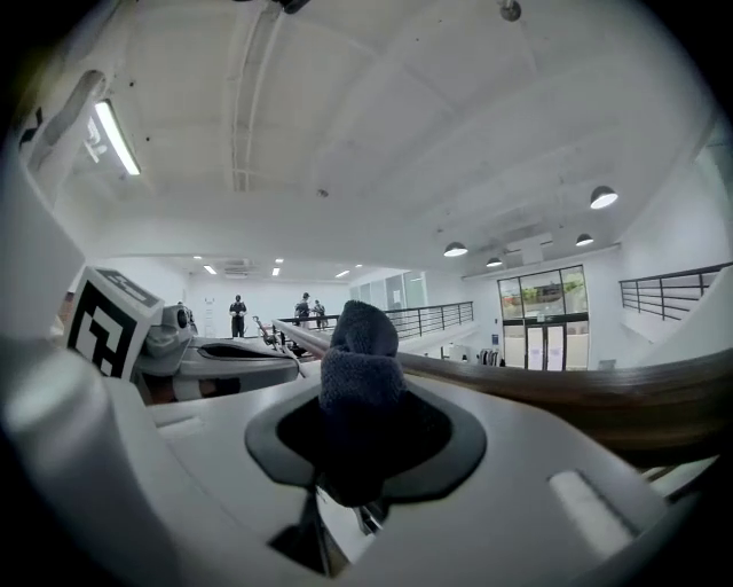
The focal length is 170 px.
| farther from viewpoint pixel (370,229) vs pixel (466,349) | pixel (466,349) |
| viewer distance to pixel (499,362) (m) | 5.70 |
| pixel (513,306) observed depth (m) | 5.74 |
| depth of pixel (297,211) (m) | 2.95 |
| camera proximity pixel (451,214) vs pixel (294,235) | pixel (294,235) |
